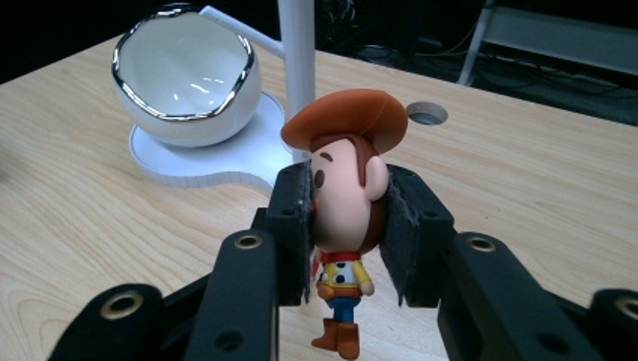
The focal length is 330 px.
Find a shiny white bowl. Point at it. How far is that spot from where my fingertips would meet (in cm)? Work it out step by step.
Where the fingertips would meet: at (344, 205), depth ≈ 11.2 cm
Shiny white bowl: at (187, 77), depth ≈ 35.2 cm
Ahead = object depth − fingertip depth = 35.2 − 11.2 = 24.0 cm
Right of the fingertips ≈ -15.0 cm
Down from the fingertips ≈ -12.1 cm
Distance = √(ahead² + right² + down²) = √(24.0² + (-15.0)² + (-12.1)²) = 30.8 cm
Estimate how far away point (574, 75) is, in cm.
163.3
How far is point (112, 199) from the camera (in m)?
0.306
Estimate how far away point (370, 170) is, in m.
0.095
